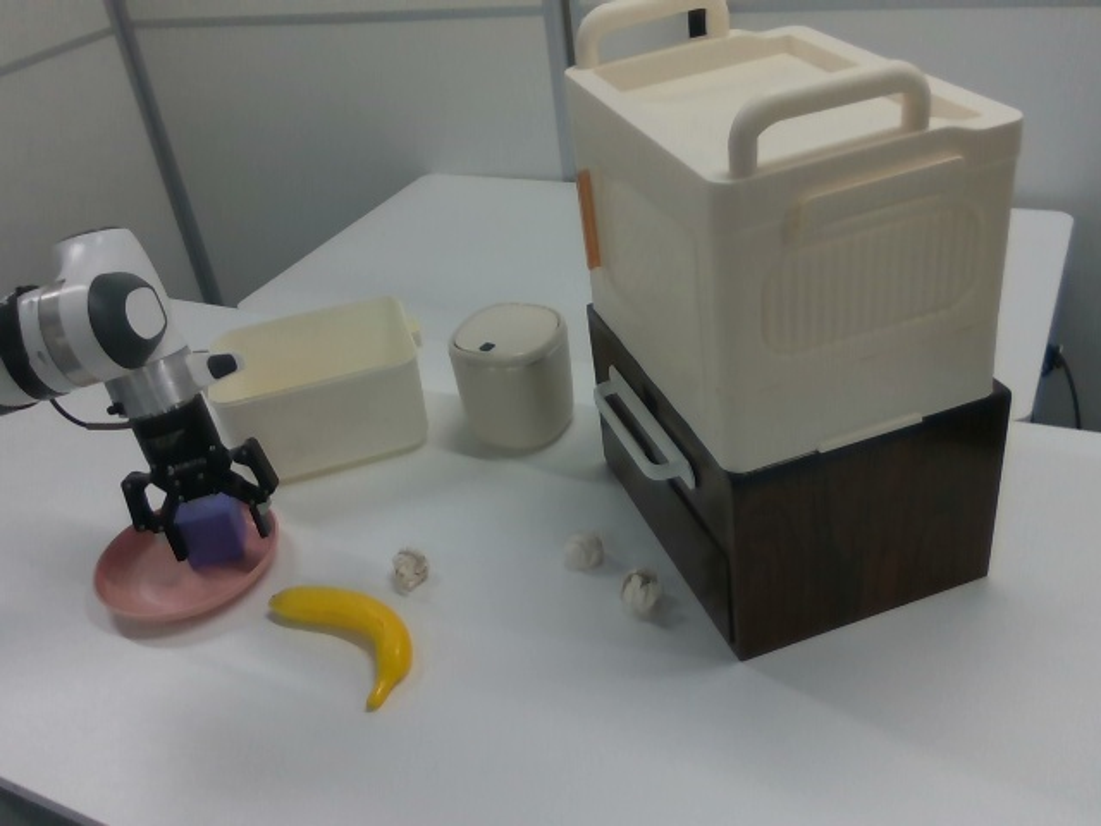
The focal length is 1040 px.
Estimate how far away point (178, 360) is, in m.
1.03
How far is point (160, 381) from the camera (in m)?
1.02
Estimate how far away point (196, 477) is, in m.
1.07
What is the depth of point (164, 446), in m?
1.04
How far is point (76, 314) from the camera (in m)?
0.91
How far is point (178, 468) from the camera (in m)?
1.08
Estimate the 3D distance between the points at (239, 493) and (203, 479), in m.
0.04
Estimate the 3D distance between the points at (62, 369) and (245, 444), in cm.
21.0
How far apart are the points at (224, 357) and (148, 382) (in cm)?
8.8
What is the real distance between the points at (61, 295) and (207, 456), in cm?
23.2
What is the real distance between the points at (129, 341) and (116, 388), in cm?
11.3
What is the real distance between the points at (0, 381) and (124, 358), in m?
0.11
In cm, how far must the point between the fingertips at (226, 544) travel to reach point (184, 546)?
4.5
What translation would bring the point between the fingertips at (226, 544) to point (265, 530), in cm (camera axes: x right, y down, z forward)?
4.5, -1.6, -1.1
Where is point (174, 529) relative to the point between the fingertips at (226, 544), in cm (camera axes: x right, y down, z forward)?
-5.2, -1.8, -1.0
